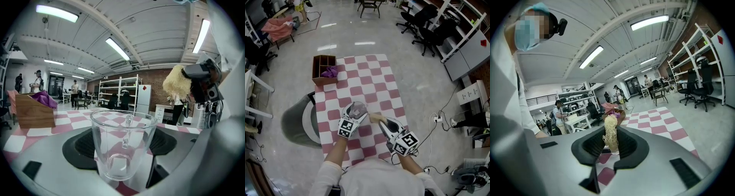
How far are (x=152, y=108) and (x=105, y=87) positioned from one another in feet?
10.19

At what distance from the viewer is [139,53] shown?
7.047 ft

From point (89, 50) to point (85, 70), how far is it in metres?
1.61

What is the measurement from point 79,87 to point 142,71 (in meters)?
6.02

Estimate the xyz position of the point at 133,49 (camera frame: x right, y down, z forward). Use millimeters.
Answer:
(425, -1936, 1877)

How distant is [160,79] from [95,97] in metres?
5.10

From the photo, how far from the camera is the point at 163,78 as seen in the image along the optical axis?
94.39 inches

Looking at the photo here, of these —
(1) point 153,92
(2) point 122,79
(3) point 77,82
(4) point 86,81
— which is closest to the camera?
(1) point 153,92

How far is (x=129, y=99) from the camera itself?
2477mm

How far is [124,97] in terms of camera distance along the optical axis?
2.64 meters

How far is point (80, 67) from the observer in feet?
9.67

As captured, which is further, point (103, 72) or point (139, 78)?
point (103, 72)

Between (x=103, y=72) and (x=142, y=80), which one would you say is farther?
(x=103, y=72)

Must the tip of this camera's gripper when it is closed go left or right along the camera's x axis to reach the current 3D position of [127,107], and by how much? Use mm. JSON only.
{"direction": "right", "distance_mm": 184}

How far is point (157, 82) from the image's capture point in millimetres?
2581

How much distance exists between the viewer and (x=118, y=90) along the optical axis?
12.743 ft

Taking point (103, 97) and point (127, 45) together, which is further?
point (103, 97)

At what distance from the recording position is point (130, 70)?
3.35m

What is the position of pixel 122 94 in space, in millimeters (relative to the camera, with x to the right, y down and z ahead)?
(-19, -158, 2913)

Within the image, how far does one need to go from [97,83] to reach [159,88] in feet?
16.31

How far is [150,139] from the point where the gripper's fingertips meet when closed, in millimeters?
60

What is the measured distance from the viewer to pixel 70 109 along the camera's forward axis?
2.39 metres

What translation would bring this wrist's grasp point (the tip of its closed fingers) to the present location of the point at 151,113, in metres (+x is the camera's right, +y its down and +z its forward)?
(1.426, 0.741, 2.597)

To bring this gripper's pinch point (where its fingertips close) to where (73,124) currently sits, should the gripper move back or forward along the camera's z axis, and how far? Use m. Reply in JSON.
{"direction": "forward", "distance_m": 0.080}

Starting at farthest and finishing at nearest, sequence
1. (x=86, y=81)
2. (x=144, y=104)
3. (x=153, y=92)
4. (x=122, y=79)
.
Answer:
1. (x=86, y=81)
2. (x=122, y=79)
3. (x=153, y=92)
4. (x=144, y=104)

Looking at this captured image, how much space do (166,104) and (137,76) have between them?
190.4cm

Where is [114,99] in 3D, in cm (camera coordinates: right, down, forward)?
(-42.0, 7.4, 286.0)
